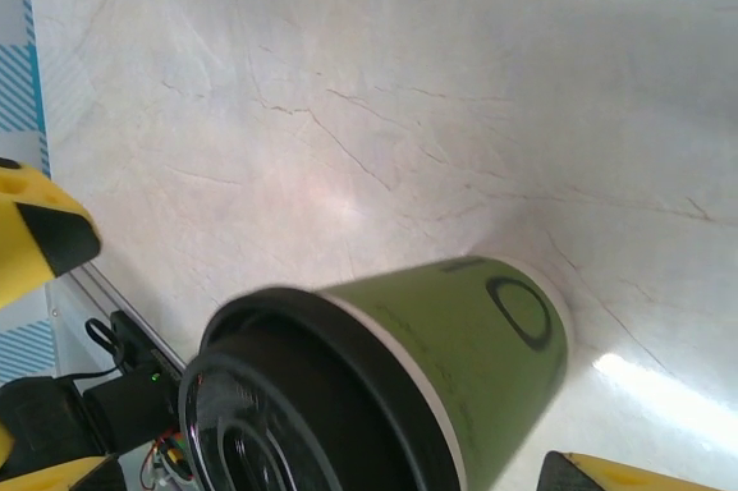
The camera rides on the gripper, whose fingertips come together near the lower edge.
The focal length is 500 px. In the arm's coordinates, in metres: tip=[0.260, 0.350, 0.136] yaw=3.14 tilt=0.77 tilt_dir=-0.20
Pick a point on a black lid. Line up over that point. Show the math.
Black lid: pixel (321, 457)
Where the gripper would land: (349, 468)
Error right in the image ≈ -0.004 m
Error up in the image ≈ 0.003 m
Image right, in the arm's axes = (cos(yaw), sin(yaw)) = (cos(3.14), sin(3.14)) = (-1.000, 0.002)
Image up, in the arm's axes = (-sin(yaw), cos(yaw)) = (-0.002, -1.000)
Move = error right × image right + error up × image up = -0.004 × (-1.000, 0.002) + 0.003 × (-0.002, -1.000) = (0.004, -0.003) m
Goal = tip + move = (0.260, 0.350) + (0.004, -0.003) = (0.264, 0.347) m
Distance to move = √(0.004² + (-0.003)²) = 0.005 m
Already lined up (within 0.02 m)? 0.005 < 0.02, so yes
